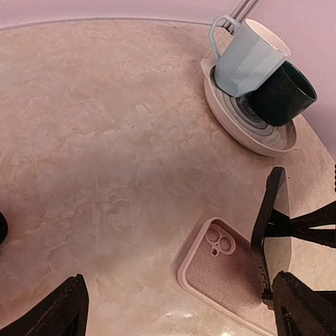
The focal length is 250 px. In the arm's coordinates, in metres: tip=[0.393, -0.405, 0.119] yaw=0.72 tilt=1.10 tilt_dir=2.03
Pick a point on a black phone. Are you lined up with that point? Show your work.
Black phone: at (268, 225)
Where the gripper would land if it went straight down: (118, 300)
Gap right in the image ≈ 0.067 m
Gap up in the image ≈ 0.041 m
Image right, in the arm's axes = (cos(yaw), sin(yaw)) = (cos(0.72), sin(0.72)) = (0.752, 0.659)
Image up, in the arm's axes = (-sin(yaw), cos(yaw)) = (-0.659, 0.752)
Move = gap right * image right + gap up * image up = 0.067 * (0.752, 0.659) + 0.041 * (-0.659, 0.752) = (0.023, 0.075) m
Goal = tip + move = (0.393, -0.405) + (0.023, 0.075) = (0.416, -0.330) m
Distance to move = sqrt(0.023^2 + 0.075^2) = 0.078 m
Lined up (within 0.02 m)? 0.078 >= 0.02, so no
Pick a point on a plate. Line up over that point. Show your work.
Plate: at (245, 133)
Where the gripper would land if it went straight down: (118, 300)
Gap right in the image ≈ 0.141 m
Gap up in the image ≈ 0.200 m
Image right, in the arm's axes = (cos(yaw), sin(yaw)) = (cos(0.72), sin(0.72)) = (0.752, 0.659)
Image up, in the arm's axes = (-sin(yaw), cos(yaw)) = (-0.659, 0.752)
Move = gap right * image right + gap up * image up = 0.141 * (0.752, 0.659) + 0.200 * (-0.659, 0.752) = (-0.026, 0.243) m
Goal = tip + move = (0.393, -0.405) + (-0.026, 0.243) = (0.367, -0.162) m
Distance to move = sqrt((-0.026)^2 + 0.243^2) = 0.244 m
Lined up before moving (within 0.02 m)? 0.244 >= 0.02, so no
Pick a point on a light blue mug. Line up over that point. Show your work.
Light blue mug: at (250, 59)
Where the gripper would land if it went straight down: (118, 300)
Gap right in the image ≈ 0.123 m
Gap up in the image ≈ 0.281 m
Image right, in the arm's axes = (cos(yaw), sin(yaw)) = (cos(0.72), sin(0.72)) = (0.752, 0.659)
Image up, in the arm's axes = (-sin(yaw), cos(yaw)) = (-0.659, 0.752)
Move = gap right * image right + gap up * image up = 0.123 * (0.752, 0.659) + 0.281 * (-0.659, 0.752) = (-0.093, 0.292) m
Goal = tip + move = (0.393, -0.405) + (-0.093, 0.292) = (0.300, -0.113) m
Distance to move = sqrt((-0.093)^2 + 0.292^2) = 0.306 m
Lined up before moving (within 0.02 m)? 0.306 >= 0.02, so no
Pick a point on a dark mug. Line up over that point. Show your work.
Dark mug: at (287, 94)
Where the gripper would land if it went straight down: (118, 300)
Gap right in the image ≈ 0.202 m
Gap up in the image ≈ 0.263 m
Image right, in the arm's axes = (cos(yaw), sin(yaw)) = (cos(0.72), sin(0.72)) = (0.752, 0.659)
Image up, in the arm's axes = (-sin(yaw), cos(yaw)) = (-0.659, 0.752)
Move = gap right * image right + gap up * image up = 0.202 * (0.752, 0.659) + 0.263 * (-0.659, 0.752) = (-0.021, 0.331) m
Goal = tip + move = (0.393, -0.405) + (-0.021, 0.331) = (0.372, -0.074) m
Distance to move = sqrt((-0.021)^2 + 0.331^2) = 0.332 m
Lined up before moving (within 0.02 m)? 0.332 >= 0.02, so no
